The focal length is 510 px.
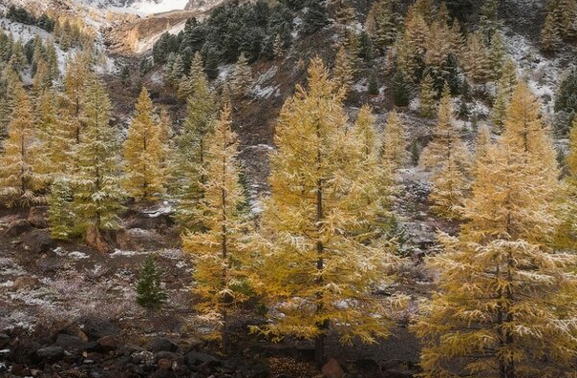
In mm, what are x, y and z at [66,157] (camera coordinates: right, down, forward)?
(-17053, -2243, 36578)

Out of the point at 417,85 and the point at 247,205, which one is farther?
the point at 417,85

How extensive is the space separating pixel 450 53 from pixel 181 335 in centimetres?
6650

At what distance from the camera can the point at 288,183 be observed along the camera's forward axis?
19702 mm

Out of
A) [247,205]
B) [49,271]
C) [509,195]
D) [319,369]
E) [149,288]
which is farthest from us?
[247,205]

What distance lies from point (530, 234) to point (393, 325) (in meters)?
11.3

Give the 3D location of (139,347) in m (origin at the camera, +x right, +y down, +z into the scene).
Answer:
(-6.03, 6.29, 20.54)

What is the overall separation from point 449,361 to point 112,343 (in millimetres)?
13082

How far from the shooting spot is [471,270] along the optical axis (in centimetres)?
1724

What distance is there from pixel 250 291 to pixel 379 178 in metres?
20.3

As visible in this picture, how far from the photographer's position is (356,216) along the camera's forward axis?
20.4 metres

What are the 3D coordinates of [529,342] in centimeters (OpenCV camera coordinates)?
(671, 427, 1755)

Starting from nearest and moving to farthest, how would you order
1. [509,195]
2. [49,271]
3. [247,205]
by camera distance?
1. [509,195]
2. [49,271]
3. [247,205]

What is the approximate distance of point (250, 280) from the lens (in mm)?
19313

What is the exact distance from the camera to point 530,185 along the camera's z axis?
17.1m

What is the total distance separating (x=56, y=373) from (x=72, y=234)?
18690 millimetres

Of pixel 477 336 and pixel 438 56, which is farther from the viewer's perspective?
pixel 438 56

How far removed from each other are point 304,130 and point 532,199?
713 cm

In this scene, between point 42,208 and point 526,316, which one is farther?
point 42,208

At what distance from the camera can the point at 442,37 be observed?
79.0 meters

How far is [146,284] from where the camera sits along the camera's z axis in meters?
24.2

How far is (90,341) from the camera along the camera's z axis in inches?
810

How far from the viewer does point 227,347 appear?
2135cm
